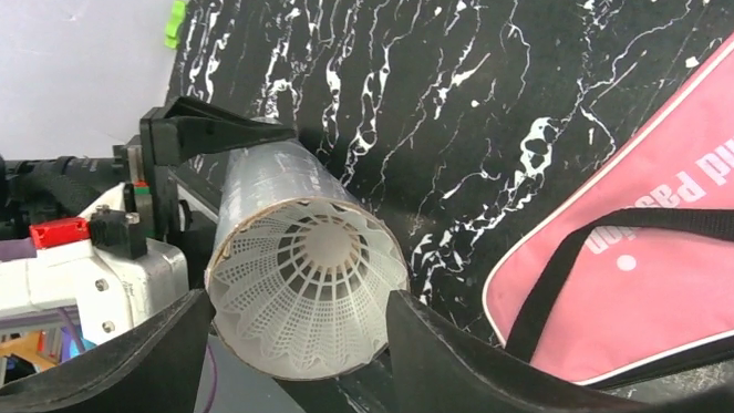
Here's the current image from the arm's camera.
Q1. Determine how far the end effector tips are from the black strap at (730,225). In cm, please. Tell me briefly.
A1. 26.9 cm in a straight line.

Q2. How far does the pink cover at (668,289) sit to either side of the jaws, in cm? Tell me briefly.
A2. Estimate: 22.1 cm to the right.

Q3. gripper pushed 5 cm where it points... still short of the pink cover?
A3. Yes

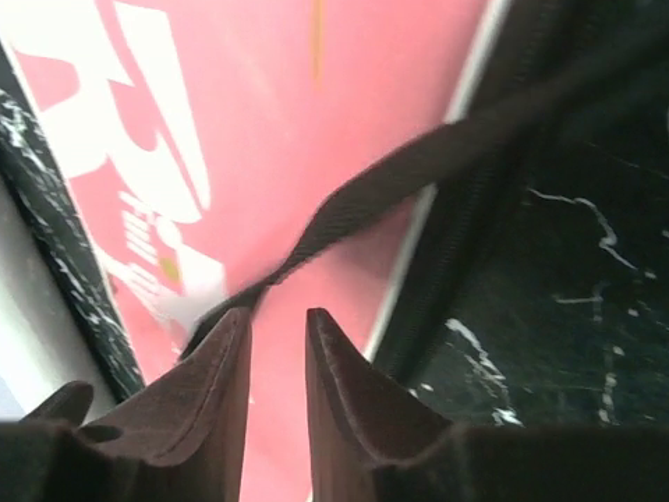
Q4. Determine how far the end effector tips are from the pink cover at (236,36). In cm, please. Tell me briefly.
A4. 7.1 cm in a straight line.

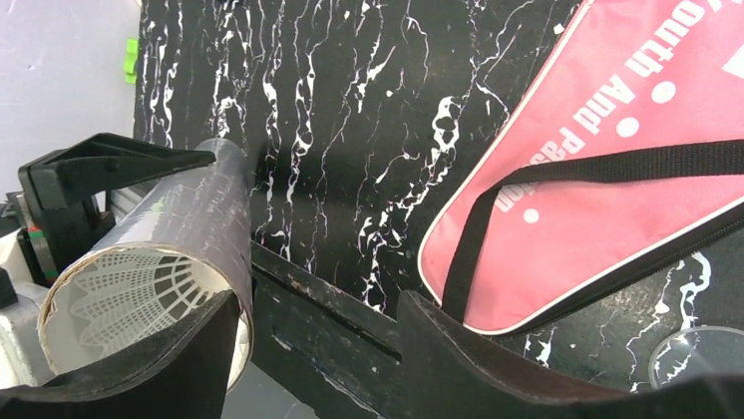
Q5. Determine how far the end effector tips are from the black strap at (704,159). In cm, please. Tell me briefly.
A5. 24.0 cm in a straight line.

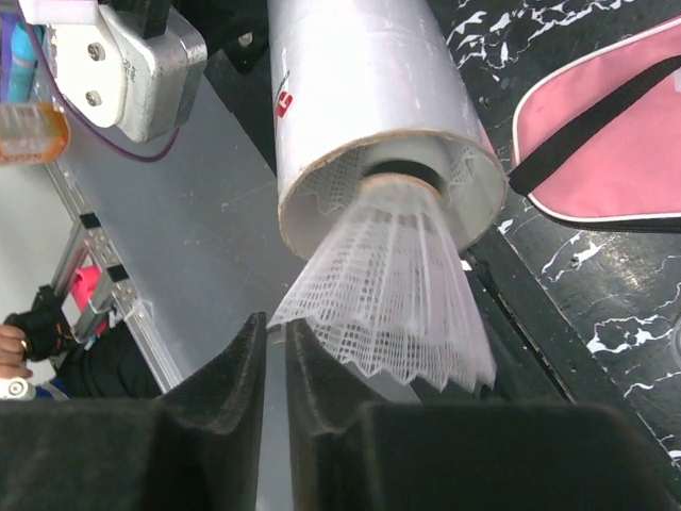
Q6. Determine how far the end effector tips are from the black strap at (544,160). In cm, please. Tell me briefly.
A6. 24.0 cm in a straight line.

